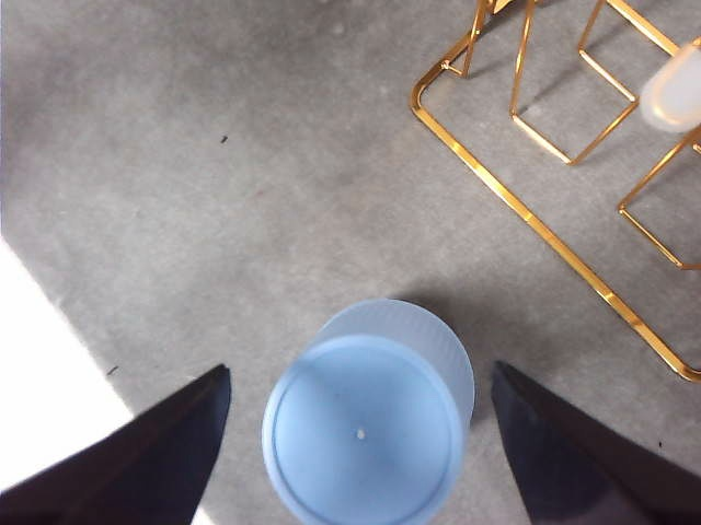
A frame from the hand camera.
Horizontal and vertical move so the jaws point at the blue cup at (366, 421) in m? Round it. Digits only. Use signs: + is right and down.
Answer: +0.00, +0.03
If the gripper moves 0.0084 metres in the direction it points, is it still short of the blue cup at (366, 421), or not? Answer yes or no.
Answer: Yes.
